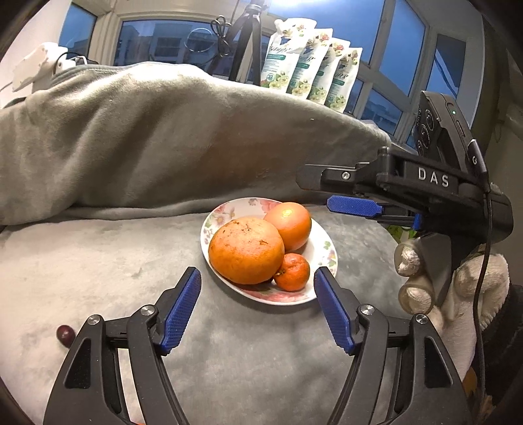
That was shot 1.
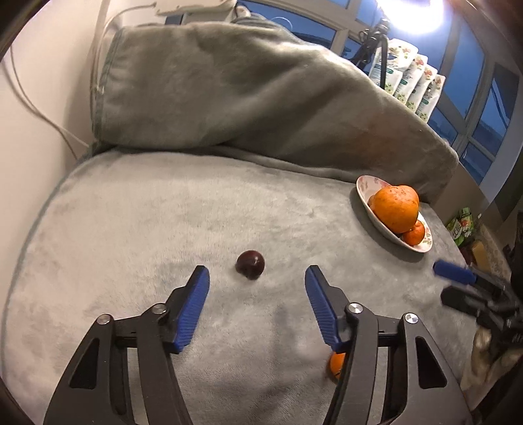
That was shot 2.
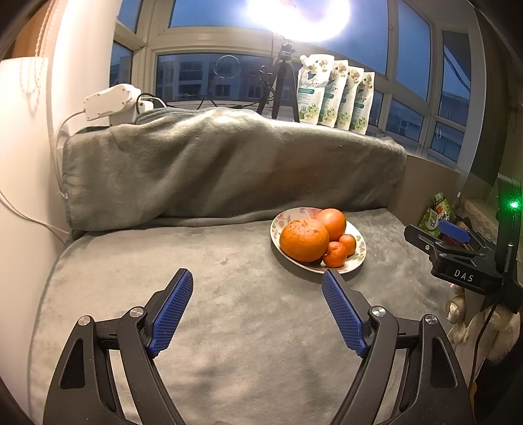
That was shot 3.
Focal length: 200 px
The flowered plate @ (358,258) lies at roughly 30.1cm from the camera.
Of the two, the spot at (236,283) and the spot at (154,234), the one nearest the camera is the spot at (236,283).
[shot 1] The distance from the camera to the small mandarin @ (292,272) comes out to 19.7cm.
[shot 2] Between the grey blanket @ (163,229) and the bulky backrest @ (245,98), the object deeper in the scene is the bulky backrest.
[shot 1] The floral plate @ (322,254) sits 26.1cm from the camera.
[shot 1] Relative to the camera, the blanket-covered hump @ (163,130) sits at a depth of 21.3cm.
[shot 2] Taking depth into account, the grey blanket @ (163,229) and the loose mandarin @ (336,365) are 18.6cm apart.
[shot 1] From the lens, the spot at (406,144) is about 147.6cm away.
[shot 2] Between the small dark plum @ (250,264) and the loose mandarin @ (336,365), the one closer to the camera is the loose mandarin.
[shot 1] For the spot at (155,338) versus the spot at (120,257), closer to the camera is the spot at (155,338).
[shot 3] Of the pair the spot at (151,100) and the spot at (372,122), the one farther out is the spot at (372,122).
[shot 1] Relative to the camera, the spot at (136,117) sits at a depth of 18.1cm.
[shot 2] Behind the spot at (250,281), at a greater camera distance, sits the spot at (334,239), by 6.4cm.
